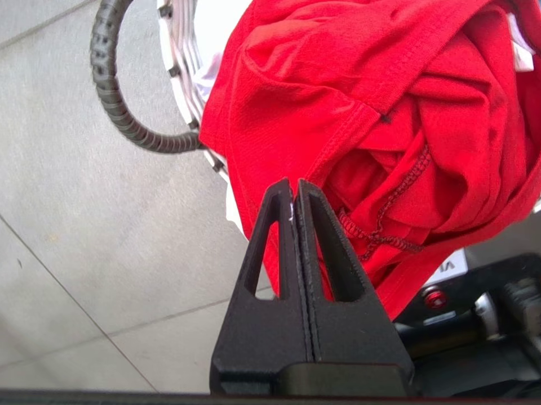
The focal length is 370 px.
estimated depth of the bright red T-shirt located at <384, 113>	179 millimeters
the spot at <468, 307> distance from lens	540 millimeters
the spot at <539, 145> depth value	205 millimeters
the spot at <473, 88> distance to camera	171 millimeters
depth to the spot at <96, 181>	684 millimeters
the spot at <328, 68> z distance from camera	180 millimeters
